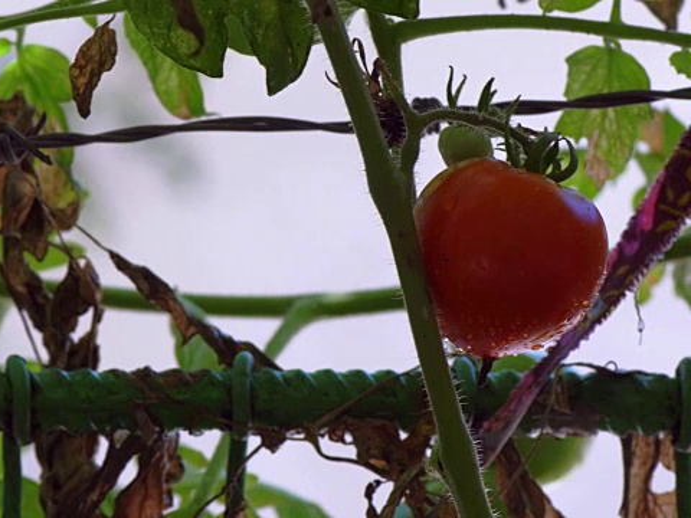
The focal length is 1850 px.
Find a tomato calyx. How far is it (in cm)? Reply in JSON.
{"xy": [552, 157], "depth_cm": 61.0}
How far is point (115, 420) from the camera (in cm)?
75.9
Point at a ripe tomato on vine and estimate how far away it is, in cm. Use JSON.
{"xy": [507, 256], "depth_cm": 58.5}
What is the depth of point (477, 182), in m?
0.592
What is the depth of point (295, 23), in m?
0.616
